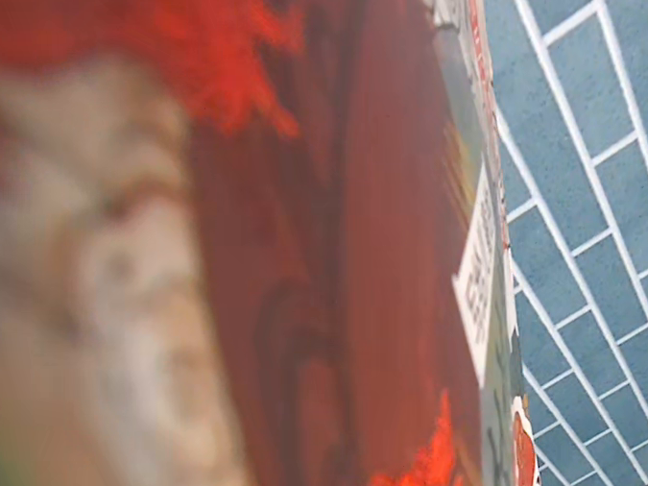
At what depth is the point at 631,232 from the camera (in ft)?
1.627

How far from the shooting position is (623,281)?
526 millimetres

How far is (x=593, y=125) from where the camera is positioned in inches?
17.44

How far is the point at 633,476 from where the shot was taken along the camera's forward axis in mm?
712

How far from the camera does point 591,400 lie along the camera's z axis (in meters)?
0.614

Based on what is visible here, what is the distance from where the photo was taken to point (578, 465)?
0.679 m

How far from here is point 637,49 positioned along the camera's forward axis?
16.37 inches

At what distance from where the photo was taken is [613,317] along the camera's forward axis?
0.549 m
